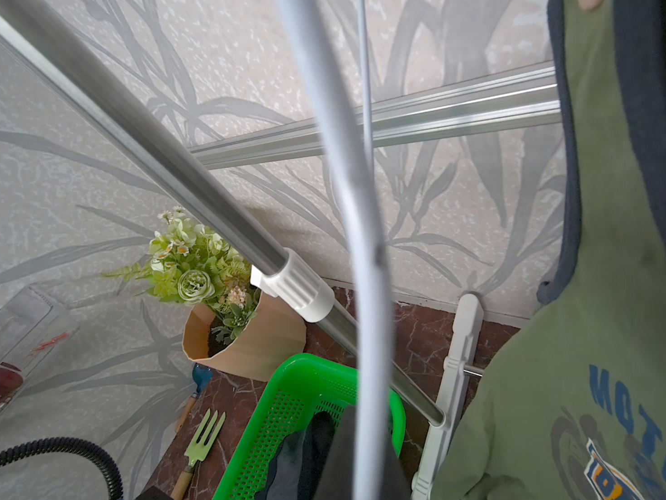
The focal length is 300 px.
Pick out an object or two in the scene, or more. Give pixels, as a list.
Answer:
- white hanger wire (358,206)

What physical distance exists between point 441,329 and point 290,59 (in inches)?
18.23

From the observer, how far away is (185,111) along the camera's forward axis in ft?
1.668

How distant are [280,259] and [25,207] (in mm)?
659

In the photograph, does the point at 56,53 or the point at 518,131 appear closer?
the point at 56,53

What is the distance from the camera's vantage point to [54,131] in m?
0.609

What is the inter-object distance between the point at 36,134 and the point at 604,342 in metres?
0.850

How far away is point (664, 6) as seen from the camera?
9.0 cm

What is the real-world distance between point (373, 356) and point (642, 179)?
0.129 metres

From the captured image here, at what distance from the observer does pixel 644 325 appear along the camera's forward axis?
0.134 m

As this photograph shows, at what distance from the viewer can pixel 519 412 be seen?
33.9cm

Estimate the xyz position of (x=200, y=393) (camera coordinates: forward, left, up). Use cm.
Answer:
(82.6, 33.6, -34.4)

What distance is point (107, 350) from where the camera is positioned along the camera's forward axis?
2.305ft

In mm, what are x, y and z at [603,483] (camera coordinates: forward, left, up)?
(229, -219, -176)

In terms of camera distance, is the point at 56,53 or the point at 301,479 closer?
the point at 56,53

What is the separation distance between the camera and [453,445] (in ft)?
1.313

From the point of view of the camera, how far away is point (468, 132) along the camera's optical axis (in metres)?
0.249

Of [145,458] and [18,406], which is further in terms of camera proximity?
[145,458]
